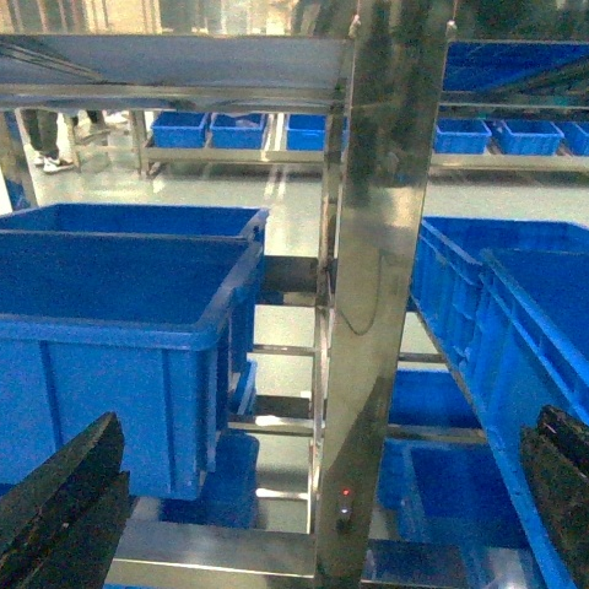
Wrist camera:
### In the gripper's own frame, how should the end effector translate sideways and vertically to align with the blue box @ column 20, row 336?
left: 0.213 metres; down: 0.145 metres

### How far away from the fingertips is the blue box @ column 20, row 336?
0.355 metres

